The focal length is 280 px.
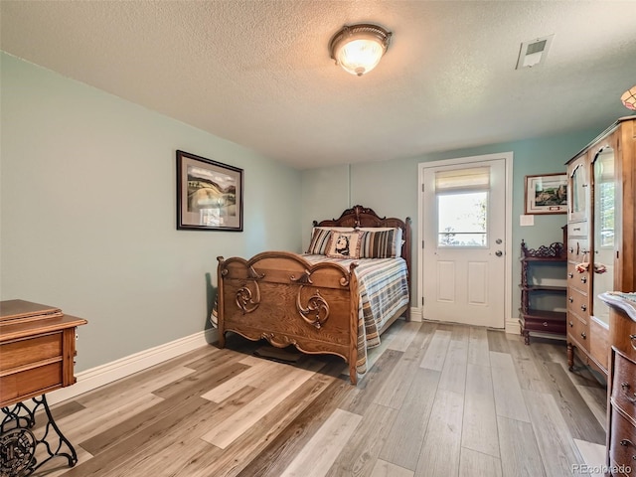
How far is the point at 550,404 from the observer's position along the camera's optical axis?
1776 mm

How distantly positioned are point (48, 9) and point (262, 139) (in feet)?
6.20

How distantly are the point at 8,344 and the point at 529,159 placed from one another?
429 centimetres

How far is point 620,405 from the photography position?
43.6 inches

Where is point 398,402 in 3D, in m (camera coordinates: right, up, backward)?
(0.53, -1.08, -1.83)

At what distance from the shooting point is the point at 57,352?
1.20m

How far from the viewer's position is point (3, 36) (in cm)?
149

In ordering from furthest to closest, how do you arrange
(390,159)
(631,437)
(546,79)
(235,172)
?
(390,159), (235,172), (546,79), (631,437)

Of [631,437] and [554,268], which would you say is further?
[554,268]

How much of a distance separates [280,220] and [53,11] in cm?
292

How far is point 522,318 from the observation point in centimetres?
297

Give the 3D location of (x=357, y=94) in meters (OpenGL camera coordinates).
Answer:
(0.29, 1.07, -2.09)

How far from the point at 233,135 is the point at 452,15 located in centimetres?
224

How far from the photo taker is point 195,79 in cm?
190

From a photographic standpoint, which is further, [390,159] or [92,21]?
[390,159]

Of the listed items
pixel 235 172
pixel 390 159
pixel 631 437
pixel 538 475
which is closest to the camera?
pixel 631 437

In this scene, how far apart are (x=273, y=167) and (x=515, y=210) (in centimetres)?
302

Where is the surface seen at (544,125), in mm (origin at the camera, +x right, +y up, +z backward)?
(2188, 1092, -2701)

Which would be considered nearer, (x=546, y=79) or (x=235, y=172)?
(x=546, y=79)

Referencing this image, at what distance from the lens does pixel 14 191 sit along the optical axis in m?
1.67

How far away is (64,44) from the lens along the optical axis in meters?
1.55

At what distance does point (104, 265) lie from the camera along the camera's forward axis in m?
2.06

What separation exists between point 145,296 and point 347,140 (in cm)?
248
